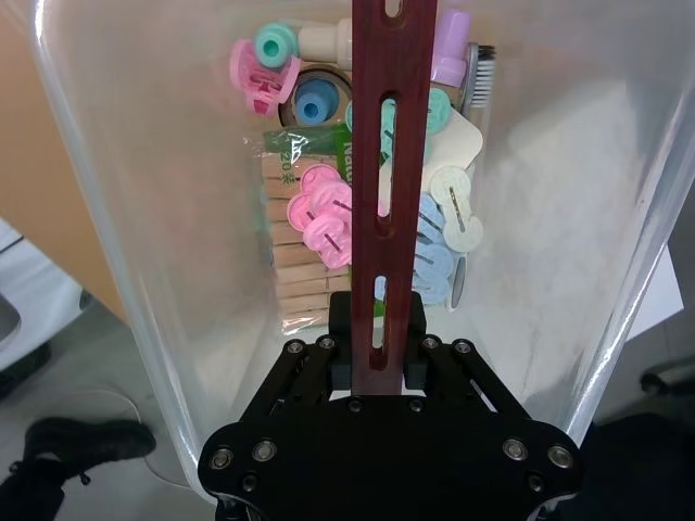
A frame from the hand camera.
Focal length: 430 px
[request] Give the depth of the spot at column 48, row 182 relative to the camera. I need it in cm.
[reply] 36.7
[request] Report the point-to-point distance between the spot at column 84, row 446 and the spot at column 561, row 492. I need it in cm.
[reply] 125.5
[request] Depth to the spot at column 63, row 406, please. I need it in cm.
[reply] 107.2
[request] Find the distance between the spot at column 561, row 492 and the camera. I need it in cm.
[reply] 9.8
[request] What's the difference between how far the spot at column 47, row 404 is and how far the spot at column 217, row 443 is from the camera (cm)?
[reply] 95.0
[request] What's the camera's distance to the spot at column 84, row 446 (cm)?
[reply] 105.4
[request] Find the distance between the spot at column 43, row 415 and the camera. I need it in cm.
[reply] 107.8
